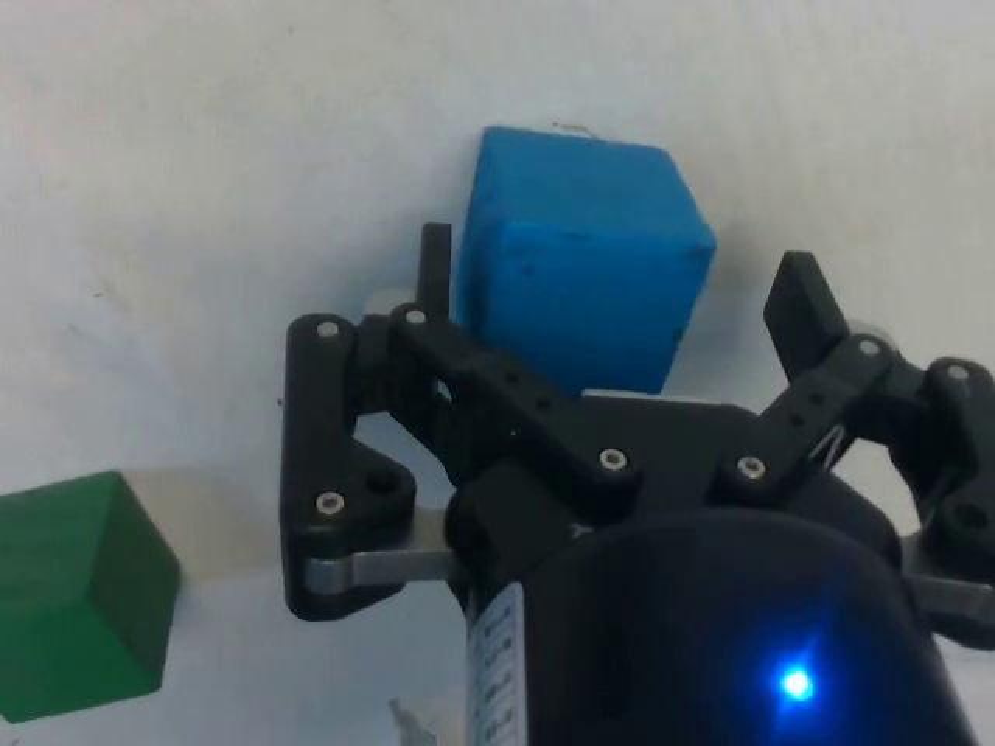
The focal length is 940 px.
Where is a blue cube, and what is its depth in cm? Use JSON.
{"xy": [583, 257], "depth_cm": 20.8}
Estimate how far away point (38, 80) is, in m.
0.219
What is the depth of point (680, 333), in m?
0.227
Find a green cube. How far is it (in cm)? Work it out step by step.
Position in the image: (78, 599)
Opposite edges: (90, 476), (90, 706)
Size in the image = 706 - 476 = 230 px
True size ≈ 6.9 cm
Depth = focal length · true size / size in the image = 940 · 6.9 / 230 = 28.2 cm
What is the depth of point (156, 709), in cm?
37.9
